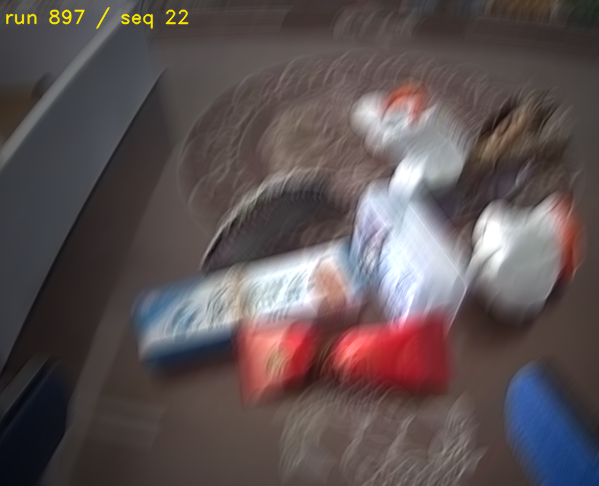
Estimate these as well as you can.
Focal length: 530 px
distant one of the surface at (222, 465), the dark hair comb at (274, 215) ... dark hair comb at (274, 215)
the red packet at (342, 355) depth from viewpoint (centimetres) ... 29.7
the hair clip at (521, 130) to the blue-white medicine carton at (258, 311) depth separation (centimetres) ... 10.5
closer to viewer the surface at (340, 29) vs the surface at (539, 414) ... surface at (539, 414)
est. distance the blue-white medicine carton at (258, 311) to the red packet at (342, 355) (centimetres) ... 5.9
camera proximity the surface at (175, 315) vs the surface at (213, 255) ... surface at (175, 315)
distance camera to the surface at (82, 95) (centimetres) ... 40.8
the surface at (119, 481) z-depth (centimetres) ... 26.8
